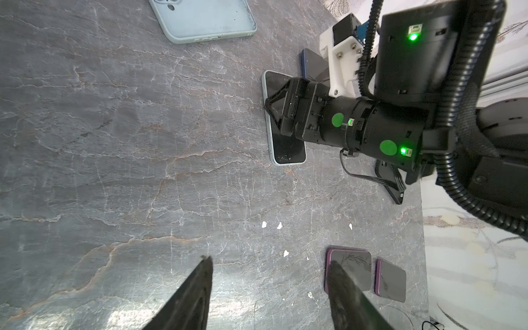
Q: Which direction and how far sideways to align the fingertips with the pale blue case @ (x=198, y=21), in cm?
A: 9.5 centimeters left
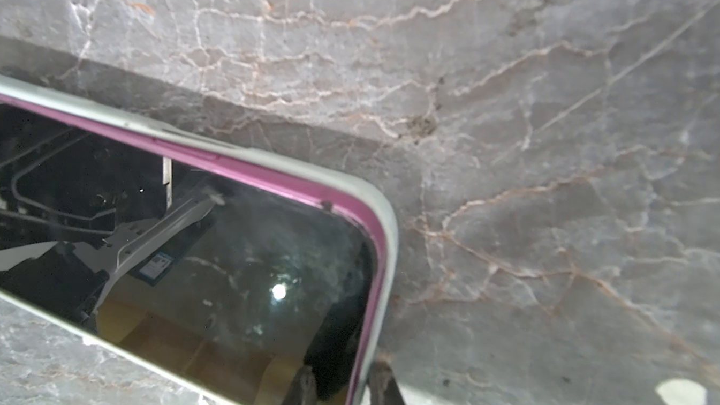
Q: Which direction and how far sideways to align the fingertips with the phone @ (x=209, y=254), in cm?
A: 3.5 centimeters left
